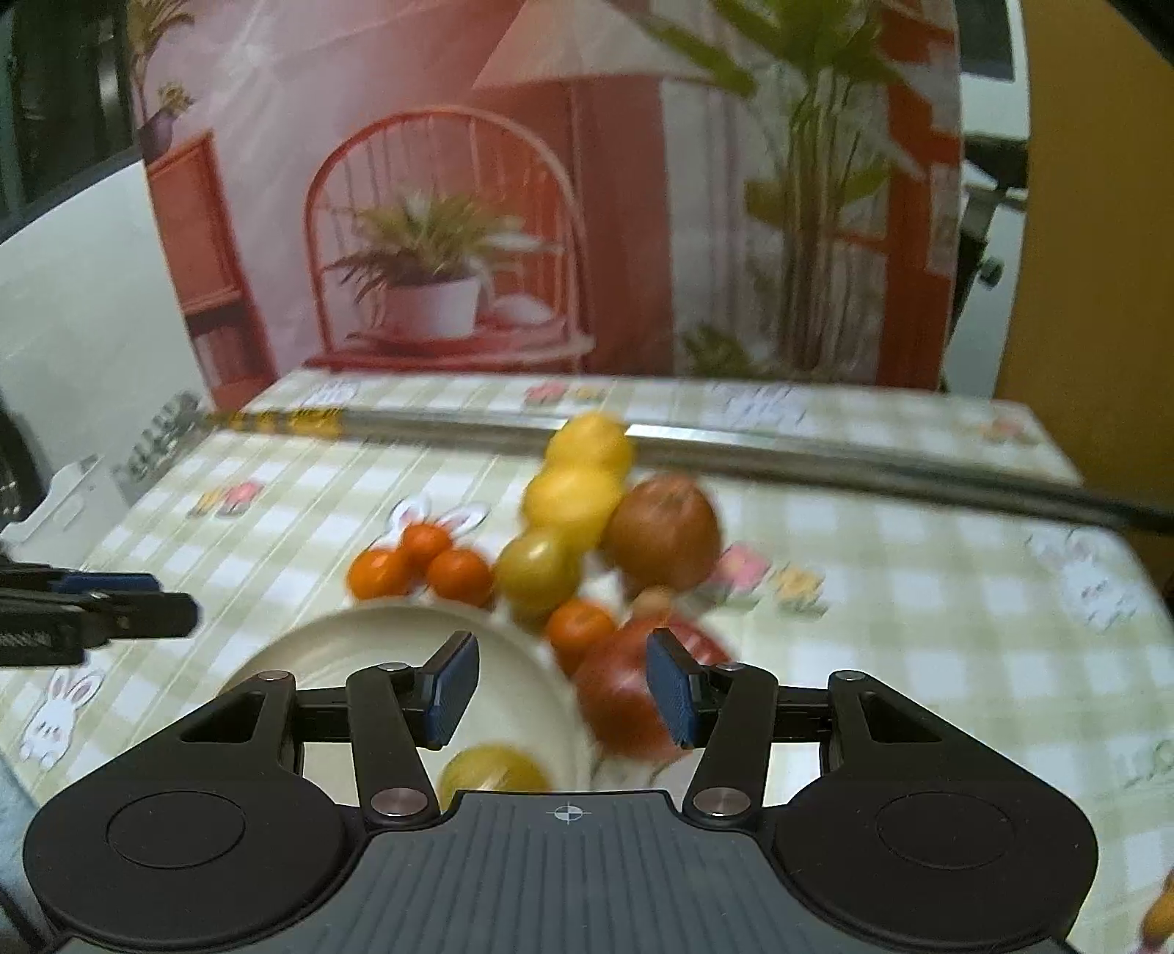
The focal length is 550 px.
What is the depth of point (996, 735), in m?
0.193
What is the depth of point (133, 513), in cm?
44.7
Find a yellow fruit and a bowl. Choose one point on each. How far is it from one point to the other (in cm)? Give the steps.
Yellow fruit: at (593, 439), depth ~ 35.4 cm
Bowl: at (523, 704), depth ~ 24.5 cm
Gap in the image plane ~ 14.2 cm
Depth gap = 35.4 - 24.5 = 10.9 cm
Distance = sqrt(gap in the image plane**2 + depth gap**2) = sqrt(14.2**2 + 10.9**2) = 17.9 cm
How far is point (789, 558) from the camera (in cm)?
31.4
